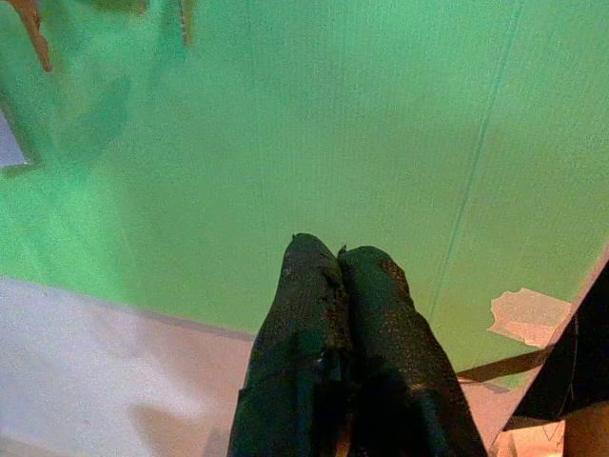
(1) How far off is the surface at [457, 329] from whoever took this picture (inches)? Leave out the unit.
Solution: 10.5
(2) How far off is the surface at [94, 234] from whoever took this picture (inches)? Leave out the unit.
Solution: 12.3
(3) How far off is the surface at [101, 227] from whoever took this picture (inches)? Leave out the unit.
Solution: 12.0
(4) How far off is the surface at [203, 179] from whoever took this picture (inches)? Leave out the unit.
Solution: 9.8
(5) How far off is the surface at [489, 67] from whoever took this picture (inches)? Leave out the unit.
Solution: 6.8
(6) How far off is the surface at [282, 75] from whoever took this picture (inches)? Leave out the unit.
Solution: 7.8
